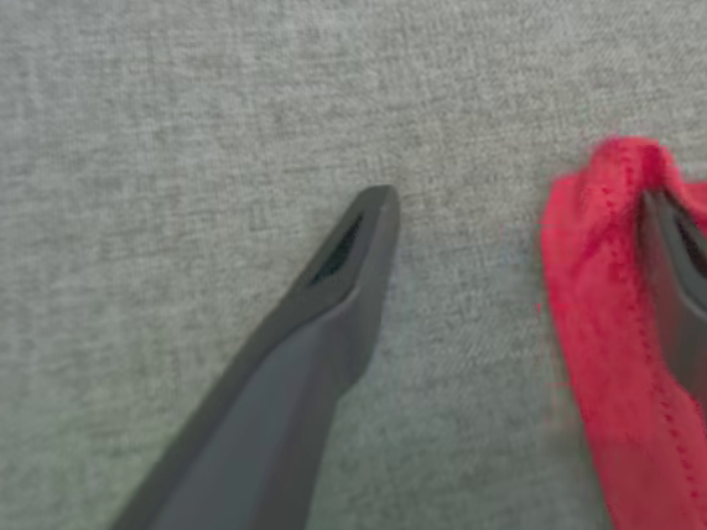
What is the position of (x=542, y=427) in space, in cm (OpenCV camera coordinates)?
(2.9, 2.5, 9.3)

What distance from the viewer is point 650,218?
0.289 ft

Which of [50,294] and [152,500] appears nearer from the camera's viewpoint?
[152,500]

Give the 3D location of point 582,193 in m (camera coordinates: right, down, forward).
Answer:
(0.038, -0.011, 0.095)

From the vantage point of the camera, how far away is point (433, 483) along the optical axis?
9.3cm

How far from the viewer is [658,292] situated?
0.276 ft

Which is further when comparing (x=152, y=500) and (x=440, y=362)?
(x=440, y=362)

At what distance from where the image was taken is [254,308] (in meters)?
0.096

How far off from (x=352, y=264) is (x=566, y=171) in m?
0.040

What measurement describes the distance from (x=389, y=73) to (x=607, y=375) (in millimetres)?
61

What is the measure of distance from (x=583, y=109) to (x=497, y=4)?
0.082 feet

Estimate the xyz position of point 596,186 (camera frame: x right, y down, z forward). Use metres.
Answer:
(0.040, -0.013, 0.095)

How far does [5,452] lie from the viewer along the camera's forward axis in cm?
9.5

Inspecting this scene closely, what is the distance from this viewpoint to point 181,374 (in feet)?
0.313

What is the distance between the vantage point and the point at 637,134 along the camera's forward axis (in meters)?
0.097

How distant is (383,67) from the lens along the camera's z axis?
100 mm

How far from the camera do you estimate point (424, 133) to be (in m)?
0.099

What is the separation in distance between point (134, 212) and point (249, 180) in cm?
1.7

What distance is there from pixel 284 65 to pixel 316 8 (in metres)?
0.012

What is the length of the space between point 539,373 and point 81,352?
6.6cm
